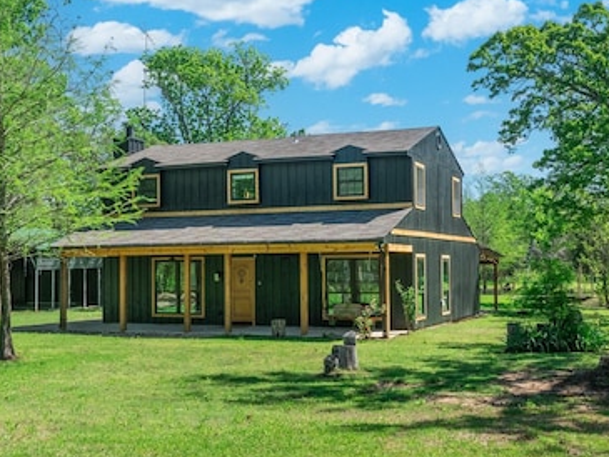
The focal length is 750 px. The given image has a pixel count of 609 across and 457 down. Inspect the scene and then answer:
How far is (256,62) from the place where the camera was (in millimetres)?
53807

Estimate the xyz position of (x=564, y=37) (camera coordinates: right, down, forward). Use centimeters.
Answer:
(1005, -738, 2892)

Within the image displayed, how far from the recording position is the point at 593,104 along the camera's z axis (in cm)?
2941

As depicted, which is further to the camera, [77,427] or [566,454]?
[77,427]

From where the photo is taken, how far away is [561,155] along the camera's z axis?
95.7 ft

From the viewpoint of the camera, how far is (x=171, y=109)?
51829 mm

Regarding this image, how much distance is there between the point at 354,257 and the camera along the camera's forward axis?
2163cm

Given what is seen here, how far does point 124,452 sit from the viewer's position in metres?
7.86

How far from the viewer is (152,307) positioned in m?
24.4

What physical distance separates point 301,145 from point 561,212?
12538 millimetres

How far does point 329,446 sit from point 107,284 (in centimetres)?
1847

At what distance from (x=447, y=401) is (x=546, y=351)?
6.76 m

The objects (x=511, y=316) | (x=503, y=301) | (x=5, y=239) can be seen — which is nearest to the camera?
(x=5, y=239)

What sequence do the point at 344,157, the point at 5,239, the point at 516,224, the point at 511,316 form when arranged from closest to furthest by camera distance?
the point at 5,239 < the point at 344,157 < the point at 511,316 < the point at 516,224

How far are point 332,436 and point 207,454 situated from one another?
1.51m

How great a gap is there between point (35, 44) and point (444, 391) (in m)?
10.4

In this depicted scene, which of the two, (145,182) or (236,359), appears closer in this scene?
(236,359)

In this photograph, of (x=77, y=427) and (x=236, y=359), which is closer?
(x=77, y=427)

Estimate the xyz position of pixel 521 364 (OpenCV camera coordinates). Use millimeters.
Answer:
(4125, 2587, 14203)

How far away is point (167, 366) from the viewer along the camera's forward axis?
14539 mm

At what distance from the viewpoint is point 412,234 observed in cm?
2143

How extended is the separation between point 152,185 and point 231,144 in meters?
3.25

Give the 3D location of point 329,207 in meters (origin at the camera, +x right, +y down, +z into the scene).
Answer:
(0.77, -0.64, 23.13)
